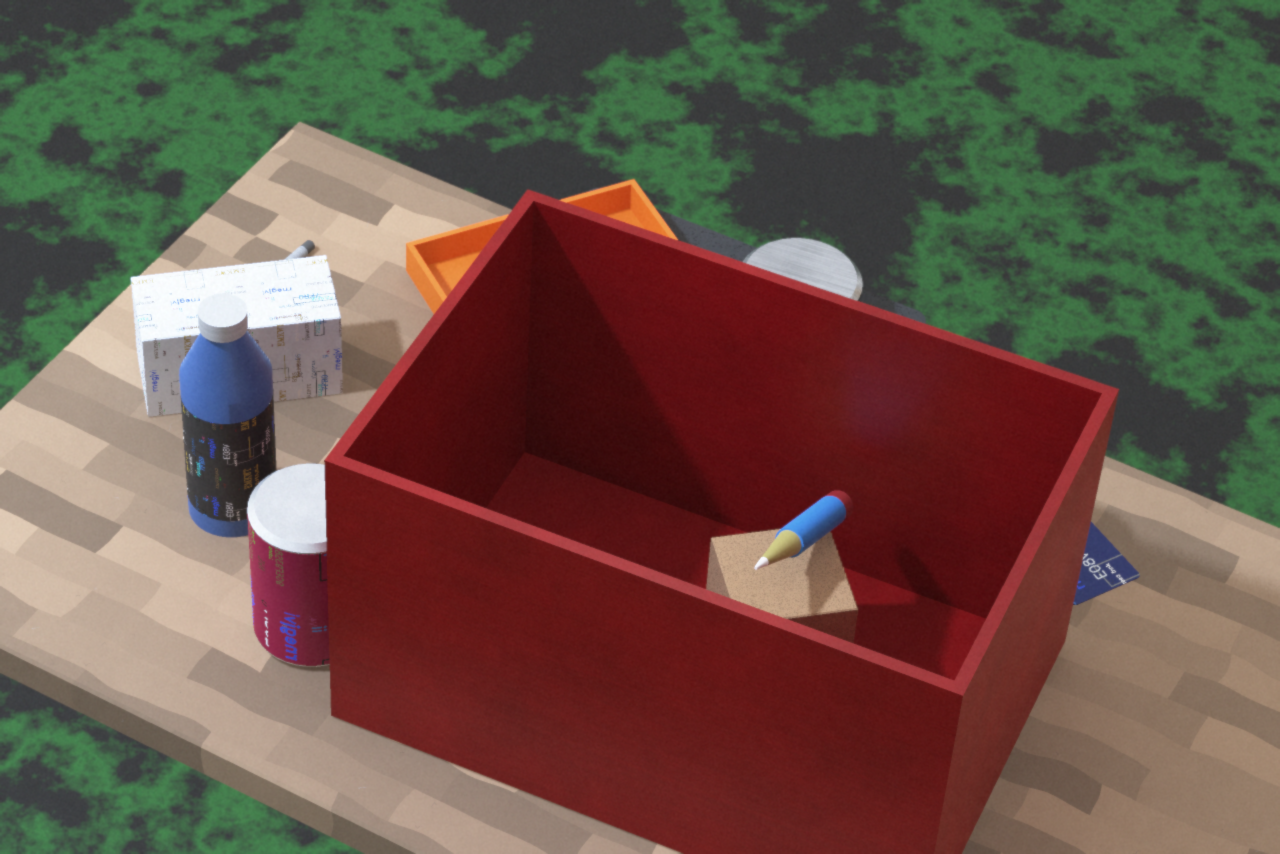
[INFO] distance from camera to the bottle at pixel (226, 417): 6.5 ft.
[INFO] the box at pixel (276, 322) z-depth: 6.9 ft.
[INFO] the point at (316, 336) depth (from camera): 7.0 ft.
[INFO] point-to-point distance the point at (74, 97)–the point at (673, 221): 4.3 ft.
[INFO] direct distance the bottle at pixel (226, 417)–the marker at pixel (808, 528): 1.2 ft.
